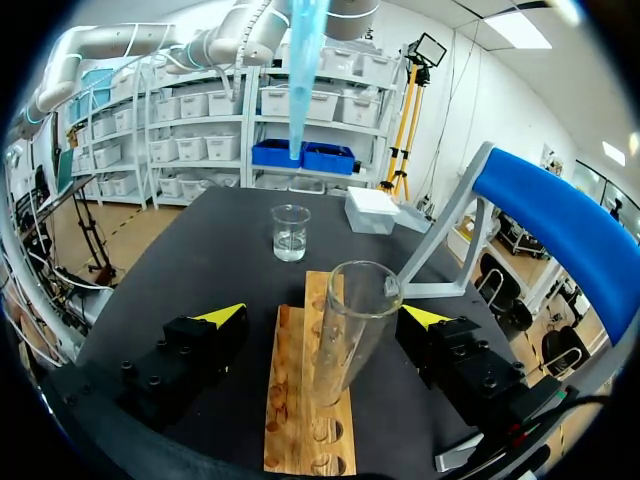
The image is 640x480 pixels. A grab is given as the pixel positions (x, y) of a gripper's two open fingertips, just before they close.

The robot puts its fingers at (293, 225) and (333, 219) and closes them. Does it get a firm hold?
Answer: No

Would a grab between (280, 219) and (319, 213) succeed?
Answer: No

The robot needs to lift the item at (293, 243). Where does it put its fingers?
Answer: [[265, 227], [314, 230]]

